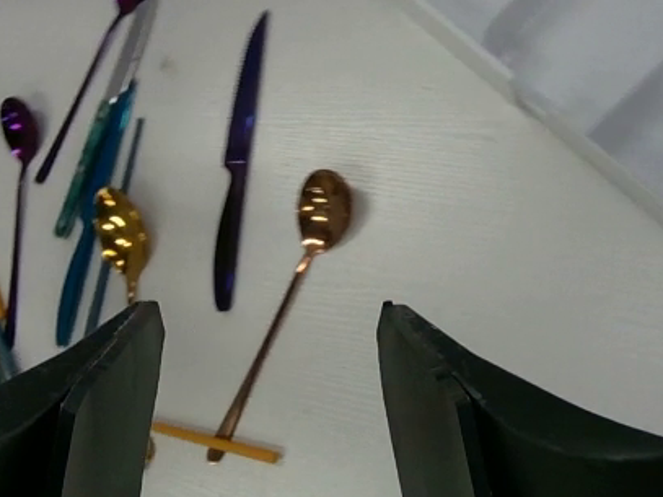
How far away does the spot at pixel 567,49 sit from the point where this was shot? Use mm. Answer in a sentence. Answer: The camera sees the spot at pixel 567,49 at a depth of 376 mm.
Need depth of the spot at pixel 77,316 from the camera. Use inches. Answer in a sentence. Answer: Measured from the camera, the spot at pixel 77,316 is 18.8 in away.
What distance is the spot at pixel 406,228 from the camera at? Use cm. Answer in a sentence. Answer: Along the camera's viewing axis, the spot at pixel 406,228 is 40.0 cm out.
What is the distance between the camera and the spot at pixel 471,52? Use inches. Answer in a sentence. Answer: The depth of the spot at pixel 471,52 is 14.6 in.
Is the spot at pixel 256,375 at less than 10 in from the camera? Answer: nope
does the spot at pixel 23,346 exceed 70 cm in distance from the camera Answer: nope
